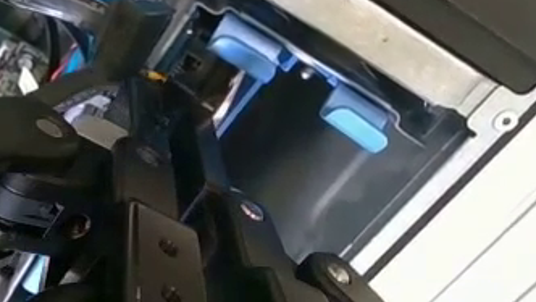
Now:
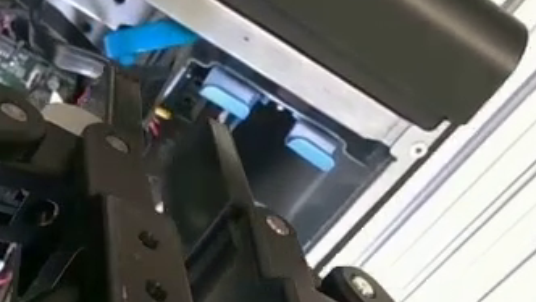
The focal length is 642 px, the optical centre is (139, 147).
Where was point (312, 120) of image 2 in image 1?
[357, 85]
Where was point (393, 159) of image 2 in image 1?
[470, 133]
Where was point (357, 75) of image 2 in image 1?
[429, 17]
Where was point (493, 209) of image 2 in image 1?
[530, 199]
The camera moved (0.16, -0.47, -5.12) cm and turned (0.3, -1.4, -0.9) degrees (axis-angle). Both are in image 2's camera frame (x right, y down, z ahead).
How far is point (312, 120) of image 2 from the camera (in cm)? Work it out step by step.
In image 1: (357, 85)
Lens distortion: small
Without the rotation = (357, 85) rotated by (-0.3, 1.4, 0.9) degrees = (375, 91)
Disparity in x = 375 − 312 = 63 px
Pixels from centre = 375 − 139 = 236 px
Depth = (focal length × move right − pixels from centre × move ahead) / disparity = (642 × 0.16 − 236 × (-5.12)) / 63 = (102.72 − (-1208.32)) / 63 = 1311.04 / 63 = 20.8 cm
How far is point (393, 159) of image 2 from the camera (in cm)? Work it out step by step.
In image 1: (470, 133)
Lens distortion: small
Without the rotation = (470, 133) rotated by (-0.3, 1.4, 0.9) degrees = (490, 142)
Disparity in x = 490 − 393 = 97 px
Pixels from centre = 490 − 139 = 351 px
Depth = (focal length × move right − pixels from centre × move ahead) / disparity = (642 × 0.16 − 351 × (-5.12)) / 97 = (102.72 − (-1797.12)) / 97 = 1899.84 / 97 = 19.6 cm
